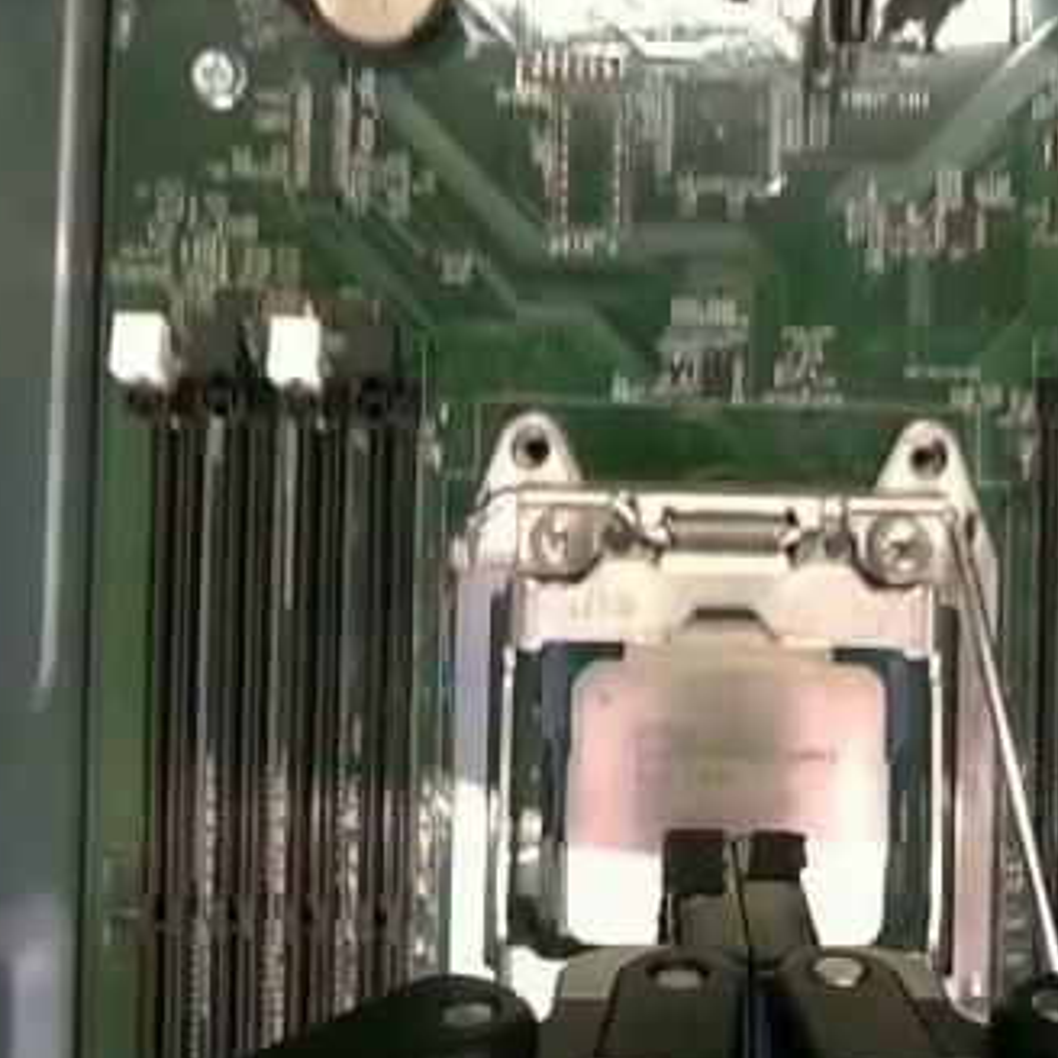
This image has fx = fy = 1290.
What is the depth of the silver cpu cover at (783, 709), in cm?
17.9
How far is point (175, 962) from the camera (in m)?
0.18
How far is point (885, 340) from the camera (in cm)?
18.2
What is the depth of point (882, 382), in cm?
18.2
